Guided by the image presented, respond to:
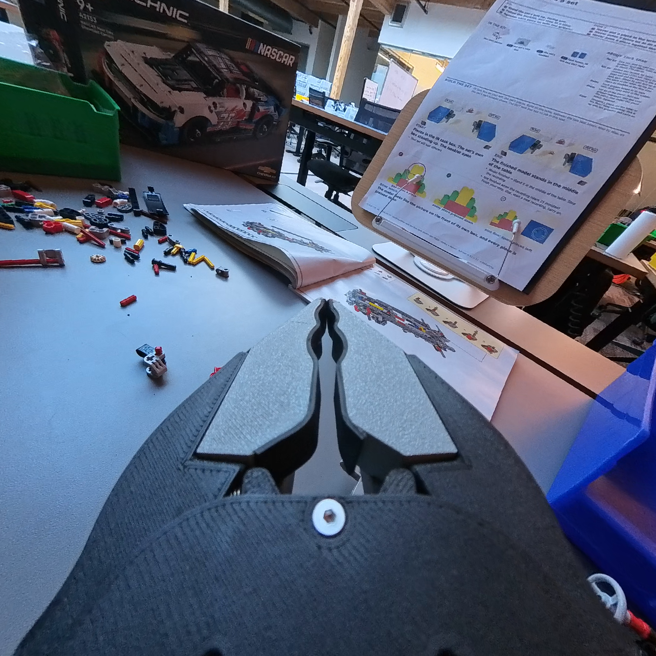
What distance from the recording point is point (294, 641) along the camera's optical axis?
3.7 cm

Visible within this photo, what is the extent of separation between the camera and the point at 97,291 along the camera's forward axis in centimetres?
26.1

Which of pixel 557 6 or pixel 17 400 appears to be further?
pixel 557 6

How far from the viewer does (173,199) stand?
1.525 ft

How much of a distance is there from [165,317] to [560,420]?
1.437ft

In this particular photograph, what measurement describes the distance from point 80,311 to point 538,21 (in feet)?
2.369

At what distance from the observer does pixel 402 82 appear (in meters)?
3.754

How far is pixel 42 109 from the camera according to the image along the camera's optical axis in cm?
35.2

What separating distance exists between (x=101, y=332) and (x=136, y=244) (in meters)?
0.145

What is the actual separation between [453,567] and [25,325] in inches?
12.14

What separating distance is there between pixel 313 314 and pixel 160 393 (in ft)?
0.507

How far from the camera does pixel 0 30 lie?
18.85 inches

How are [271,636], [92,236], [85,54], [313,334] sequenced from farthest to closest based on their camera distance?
1. [85,54]
2. [92,236]
3. [313,334]
4. [271,636]

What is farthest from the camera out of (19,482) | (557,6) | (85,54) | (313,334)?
(85,54)

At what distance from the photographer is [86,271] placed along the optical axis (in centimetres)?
27.7

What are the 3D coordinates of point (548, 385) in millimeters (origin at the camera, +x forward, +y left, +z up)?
(360, -289, -76)

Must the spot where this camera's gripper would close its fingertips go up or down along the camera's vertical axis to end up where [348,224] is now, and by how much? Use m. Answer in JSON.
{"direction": "up", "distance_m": 0.224}

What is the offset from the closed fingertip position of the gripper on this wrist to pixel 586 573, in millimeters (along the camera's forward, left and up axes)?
(39, -180, -185)

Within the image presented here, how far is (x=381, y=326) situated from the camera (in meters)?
0.345

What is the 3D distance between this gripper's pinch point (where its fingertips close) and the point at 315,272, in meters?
0.223

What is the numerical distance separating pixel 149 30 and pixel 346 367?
0.766 m

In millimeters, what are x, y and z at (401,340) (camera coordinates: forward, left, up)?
(335, -90, -16)

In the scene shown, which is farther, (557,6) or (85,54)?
(85,54)

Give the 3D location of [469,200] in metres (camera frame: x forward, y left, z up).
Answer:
(0.413, -0.213, 0.192)

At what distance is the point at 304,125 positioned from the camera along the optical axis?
205.6 cm

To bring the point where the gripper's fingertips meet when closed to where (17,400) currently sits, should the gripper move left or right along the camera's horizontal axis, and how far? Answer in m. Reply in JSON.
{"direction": "left", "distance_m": 0.195}

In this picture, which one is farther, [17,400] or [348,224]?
[348,224]
